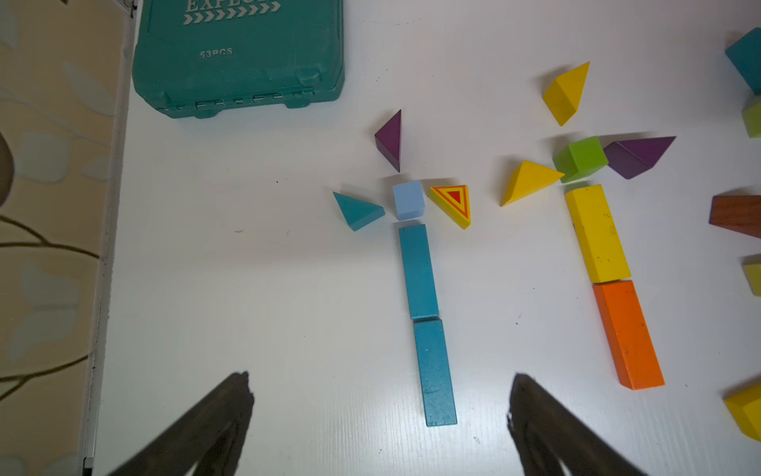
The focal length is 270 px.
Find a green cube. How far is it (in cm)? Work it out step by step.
Location: (580, 159)
Opposite edges: (573, 143), (586, 176)
Size in pixels = √((586 - 573)² + (176 - 143)²) = 35 px
Physical size ≈ 3.4 cm
Distance from the camera = focal length × physical size / size in pixels = 270 × 3.4 / 35 = 26.2 cm
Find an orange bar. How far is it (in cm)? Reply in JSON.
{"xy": [632, 351], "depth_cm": 24.4}
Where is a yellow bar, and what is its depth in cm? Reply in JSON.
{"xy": [595, 232], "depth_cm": 26.5}
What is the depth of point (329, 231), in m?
0.306
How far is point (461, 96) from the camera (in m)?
0.317
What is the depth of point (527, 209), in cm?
28.8
